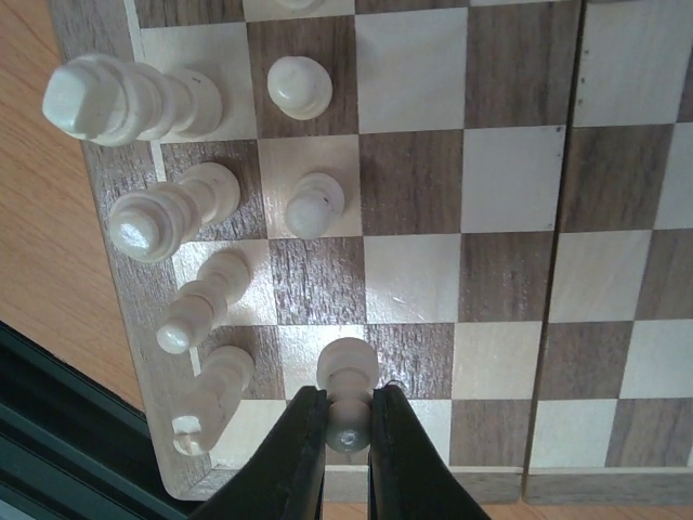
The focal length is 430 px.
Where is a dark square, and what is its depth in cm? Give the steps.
Position in the image: (409, 168)
Opposite edges: (410, 132), (412, 233)
Size in the image = √((412 - 410)² + (233 - 132)²) = 101 px
Real size ≈ 3.0 cm
Distance from the camera = focal length · real size / size in the image = 430 · 3.0 / 101 = 12.8 cm
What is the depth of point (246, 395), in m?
0.16
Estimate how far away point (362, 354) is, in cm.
10.2
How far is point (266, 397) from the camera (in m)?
0.15
